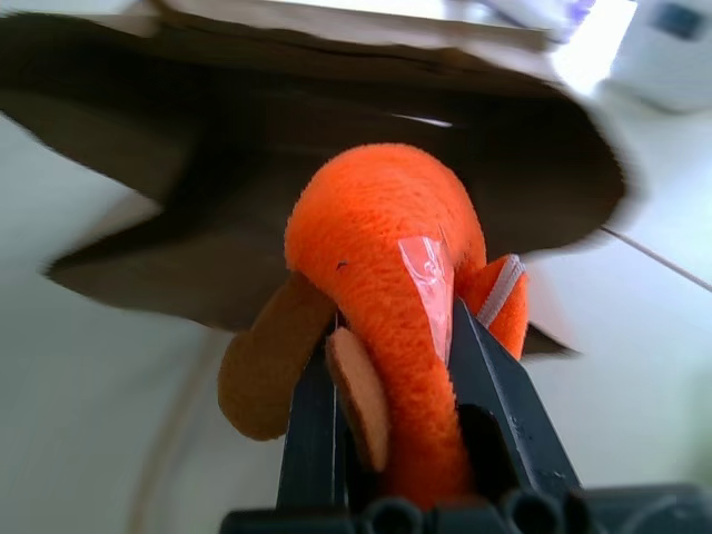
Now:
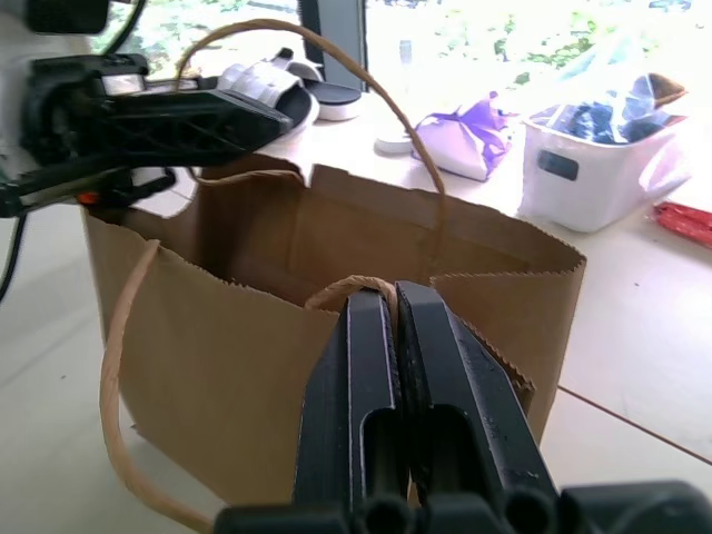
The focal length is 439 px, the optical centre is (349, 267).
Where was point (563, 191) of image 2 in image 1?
[670, 55]
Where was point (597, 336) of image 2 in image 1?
[688, 212]
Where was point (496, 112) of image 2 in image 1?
out of view
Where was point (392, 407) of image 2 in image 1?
on the gripper
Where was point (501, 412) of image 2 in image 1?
on the gripper
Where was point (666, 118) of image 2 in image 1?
out of view
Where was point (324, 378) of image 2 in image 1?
on the gripper
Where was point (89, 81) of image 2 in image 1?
out of view
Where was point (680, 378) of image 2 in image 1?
out of view
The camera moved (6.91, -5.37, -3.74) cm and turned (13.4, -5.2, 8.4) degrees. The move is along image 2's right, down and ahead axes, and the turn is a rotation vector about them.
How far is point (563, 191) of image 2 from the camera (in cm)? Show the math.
In image 1: (670, 55)
Lens distortion: small
With the camera's turn undone = (670, 55) rotated by (-13.4, 5.2, -8.4) degrees = (674, 116)
Parallax in x = 674 - 563 = 111 px
Pixels from centre = 674 - 349 = 325 px
Depth = (focal length * move right - pixels from centre * move ahead) / parallax = (439 * 6.91 - 325 * (-3.74)) / 111 = (3033.49 - (-1215.5)) / 111 = 4248.99 / 111 = 38.3 cm
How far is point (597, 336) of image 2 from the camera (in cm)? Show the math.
In image 1: (688, 212)
Lens distortion: small
With the camera's turn undone = (688, 212) rotated by (-13.4, 5.2, -8.4) degrees = (745, 259)
Parallax in x = 745 - 597 = 148 px
Pixels from centre = 745 - 349 = 396 px
Depth = (focal length * move right - pixels from centre * move ahead) / parallax = (439 * 6.91 - 396 * (-3.74)) / 148 = (3033.49 - (-1481.04)) / 148 = 4514.53 / 148 = 30.5 cm
